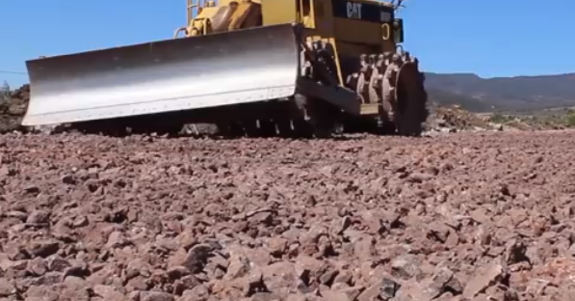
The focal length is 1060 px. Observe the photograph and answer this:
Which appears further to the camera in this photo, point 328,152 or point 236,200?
point 328,152

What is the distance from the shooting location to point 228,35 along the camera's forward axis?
1234 centimetres

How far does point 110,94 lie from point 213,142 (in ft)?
9.62

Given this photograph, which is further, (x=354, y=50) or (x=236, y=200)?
(x=354, y=50)

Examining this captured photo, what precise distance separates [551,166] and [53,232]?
17.7ft

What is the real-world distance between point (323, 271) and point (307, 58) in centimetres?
800

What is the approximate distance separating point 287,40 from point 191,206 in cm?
635

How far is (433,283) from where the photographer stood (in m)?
4.38

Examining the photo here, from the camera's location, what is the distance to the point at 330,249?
16.5 feet

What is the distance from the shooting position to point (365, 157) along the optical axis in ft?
30.8

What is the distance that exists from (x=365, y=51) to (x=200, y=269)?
37.4ft

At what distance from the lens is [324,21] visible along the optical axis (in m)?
14.4

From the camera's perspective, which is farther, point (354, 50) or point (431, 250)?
point (354, 50)

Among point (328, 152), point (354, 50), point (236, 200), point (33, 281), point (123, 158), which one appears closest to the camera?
point (33, 281)

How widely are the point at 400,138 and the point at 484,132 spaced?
671 cm

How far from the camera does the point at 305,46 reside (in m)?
12.4

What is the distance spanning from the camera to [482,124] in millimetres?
29102

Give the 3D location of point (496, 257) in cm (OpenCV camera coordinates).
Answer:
(98, 50, 496)

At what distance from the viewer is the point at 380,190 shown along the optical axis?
688 cm

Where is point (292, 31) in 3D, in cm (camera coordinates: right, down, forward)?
(5, -134, 1196)

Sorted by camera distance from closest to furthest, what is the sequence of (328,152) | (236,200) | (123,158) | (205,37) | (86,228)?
(86,228)
(236,200)
(123,158)
(328,152)
(205,37)

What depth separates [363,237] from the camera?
528cm

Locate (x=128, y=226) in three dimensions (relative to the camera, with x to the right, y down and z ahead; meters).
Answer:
(-0.78, 0.37, 5.24)
